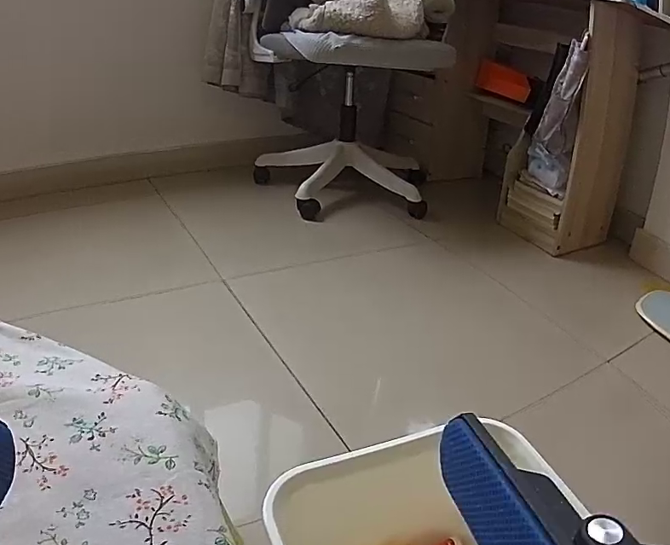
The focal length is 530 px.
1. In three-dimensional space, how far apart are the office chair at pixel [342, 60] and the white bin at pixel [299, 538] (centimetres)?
111.1 centimetres
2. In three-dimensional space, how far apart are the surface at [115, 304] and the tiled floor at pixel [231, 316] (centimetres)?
24.5 centimetres
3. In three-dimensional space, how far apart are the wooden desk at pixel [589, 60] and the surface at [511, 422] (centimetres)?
88.7 centimetres
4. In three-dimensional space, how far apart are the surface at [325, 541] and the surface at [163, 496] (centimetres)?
14.2 centimetres
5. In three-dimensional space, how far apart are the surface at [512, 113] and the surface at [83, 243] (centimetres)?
136.8 centimetres
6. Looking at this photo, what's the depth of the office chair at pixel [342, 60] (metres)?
1.216 metres
